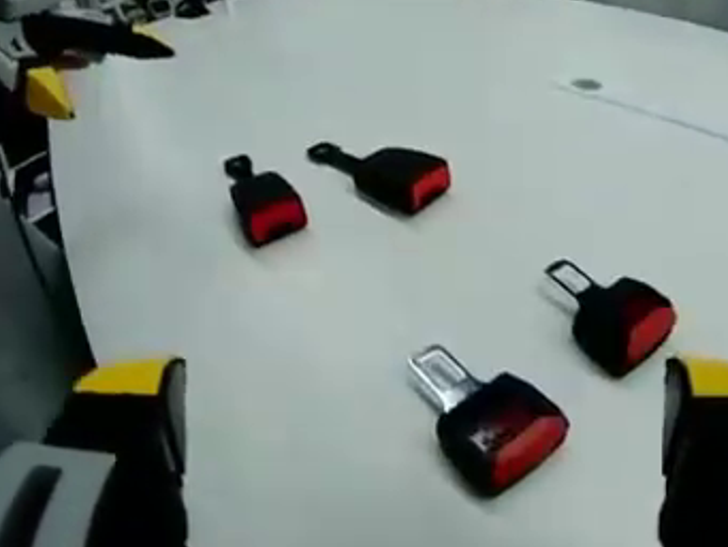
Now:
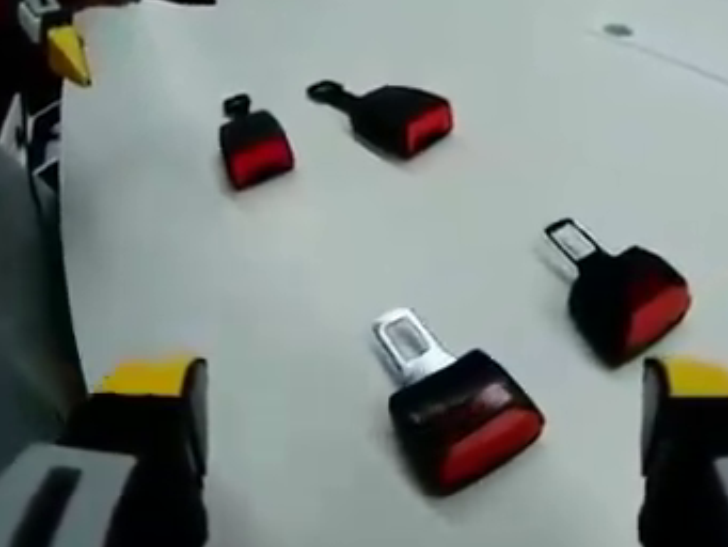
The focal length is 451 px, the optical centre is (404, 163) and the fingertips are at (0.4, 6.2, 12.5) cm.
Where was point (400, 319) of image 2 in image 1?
[432, 356]
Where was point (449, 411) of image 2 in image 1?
[489, 424]
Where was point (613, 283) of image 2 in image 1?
[610, 310]
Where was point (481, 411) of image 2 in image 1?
[518, 421]
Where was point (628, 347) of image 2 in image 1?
[629, 360]
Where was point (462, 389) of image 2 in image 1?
[498, 406]
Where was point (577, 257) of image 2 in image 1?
[576, 291]
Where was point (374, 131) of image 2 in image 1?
[380, 190]
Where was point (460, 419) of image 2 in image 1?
[500, 430]
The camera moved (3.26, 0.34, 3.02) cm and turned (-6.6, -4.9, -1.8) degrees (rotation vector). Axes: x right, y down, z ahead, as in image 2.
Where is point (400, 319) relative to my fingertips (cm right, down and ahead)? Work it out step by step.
Match in image 1: (432, 356)
Lens distortion: small
With the camera's turn undone = (432, 356) rotated by (6.6, 4.9, 1.8) degrees = (464, 300)
Parallax in x = 464 − 400 = 64 px
Pixels from centre = 464 − 404 = 60 px
Depth = (focal length × move right − pixels from centre × move ahead) / parallax = (451 × 3.26 − 60 × 3.02) / 64 = (1470.26 − 181.2) / 64 = 1289.06 / 64 = 20.1 cm
Right of the camera ≈ -0.2 cm
Down from the camera ≈ 7.3 cm
From the fingertips = (right, down, depth) − fingertips = (-0.2, 7.3, 20.1) − (0.4, 6.2, 12.5) = (-0.6, 1.1, 7.6) cm
Would closing now pinch that exact spot? no
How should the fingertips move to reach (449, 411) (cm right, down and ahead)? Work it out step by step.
Match in image 1: (489, 424)
Lens distortion: too large to triangulate
Estimated depth ≈ 14.7 cm
Right of the camera ≈ 1.7 cm
Down from the camera ≈ 9.1 cm
From the fingertips = (right, down, depth) − fingertips = (1.7, 9.1, 14.7) − (0.4, 6.2, 12.5) = (1.3, 2.9, 2.2) cm
Would closing now pinch that exact spot? no
